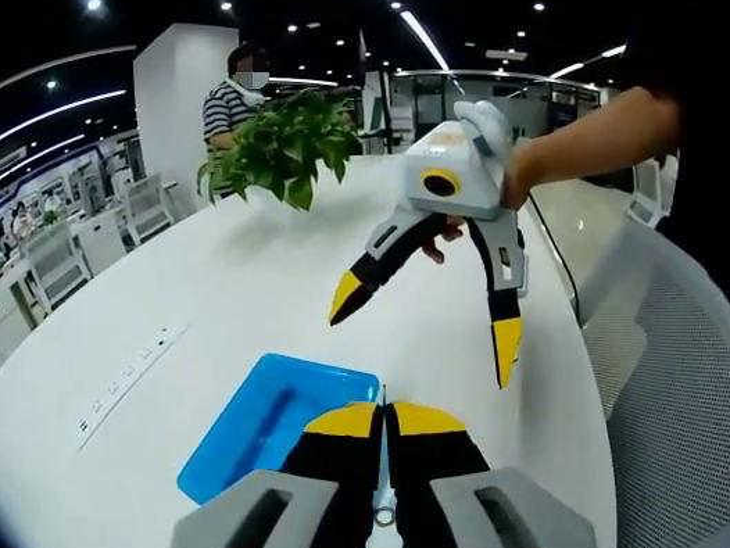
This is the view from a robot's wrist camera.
**Say the depth of the surface at (411, 79). (Unit: feet)**
approx. 16.4 feet

**Is the surface at (578, 254) less than 4 feet away from where the picture was taken? (yes/no)**
no

**Is the surface at (533, 357) more than 2 feet from where the picture was taken? (yes/no)**
no

**Which is the more faraway one, the surface at (540, 335) or the surface at (568, 378)?**
the surface at (540, 335)

**What depth does the camera see the surface at (163, 90) at? (Unit: feet)**
approx. 6.9 feet

**Give me the range from the camera to the surface at (164, 151). (Unit: feet)**
approx. 8.0 feet

